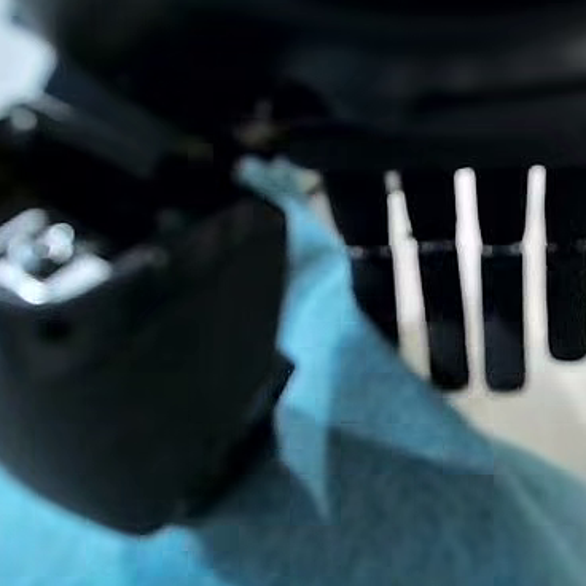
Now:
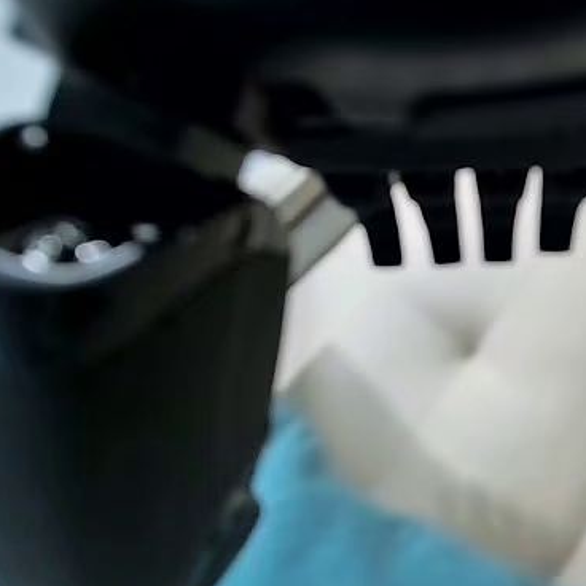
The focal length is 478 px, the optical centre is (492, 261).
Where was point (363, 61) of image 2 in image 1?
on the gripper
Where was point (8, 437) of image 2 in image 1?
on the gripper
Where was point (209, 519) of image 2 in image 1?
on the gripper
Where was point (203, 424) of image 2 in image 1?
on the gripper
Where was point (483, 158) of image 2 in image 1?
on the gripper
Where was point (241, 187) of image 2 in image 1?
on the gripper
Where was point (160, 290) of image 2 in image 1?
on the gripper
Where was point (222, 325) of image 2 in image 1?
on the gripper
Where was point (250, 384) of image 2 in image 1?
on the gripper
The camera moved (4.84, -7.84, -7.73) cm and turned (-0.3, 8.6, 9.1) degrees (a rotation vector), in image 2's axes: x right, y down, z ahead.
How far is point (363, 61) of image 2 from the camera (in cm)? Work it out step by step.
In image 1: it moves with the camera, so can't triangulate
Depth ≈ 5.0 cm
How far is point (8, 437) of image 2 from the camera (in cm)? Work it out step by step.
In image 1: it moves with the camera, so can't triangulate
Depth ≈ 5.0 cm
